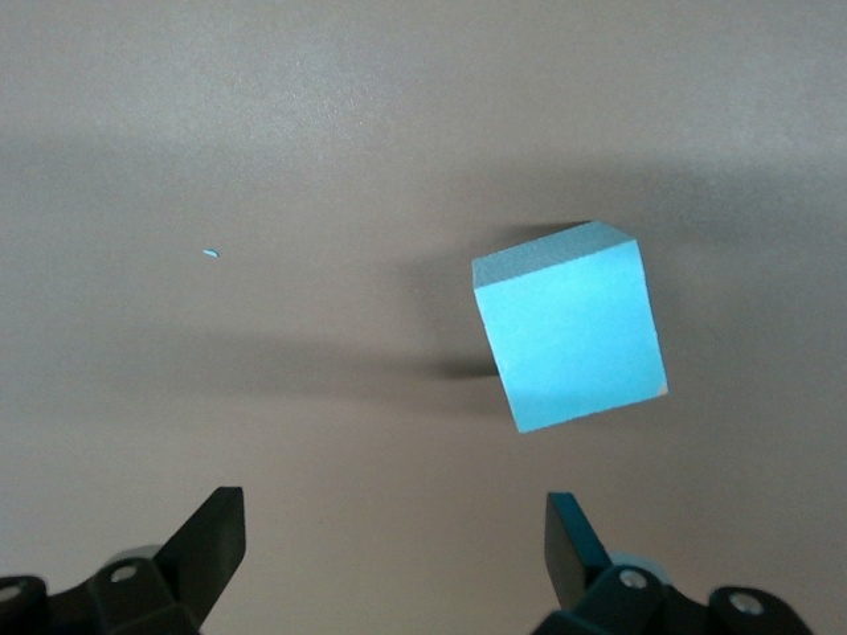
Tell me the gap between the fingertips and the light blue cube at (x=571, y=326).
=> 0.090 m.
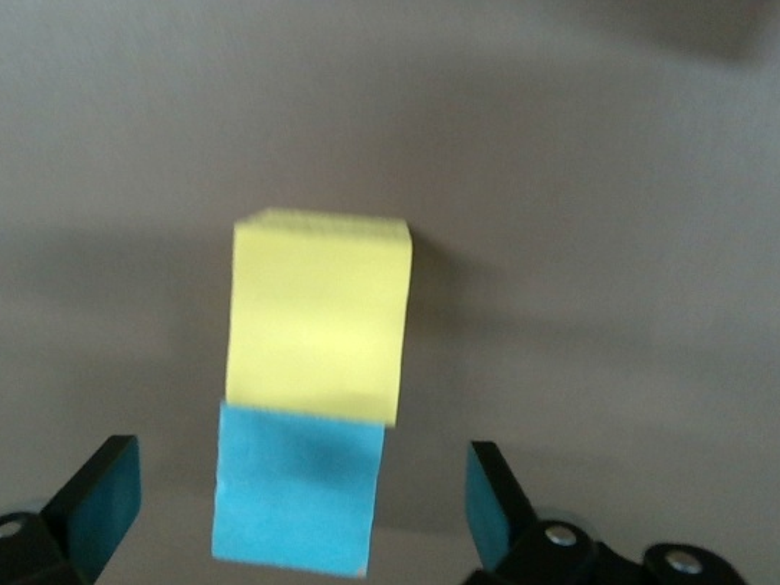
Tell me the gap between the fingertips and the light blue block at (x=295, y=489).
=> 0.026 m.
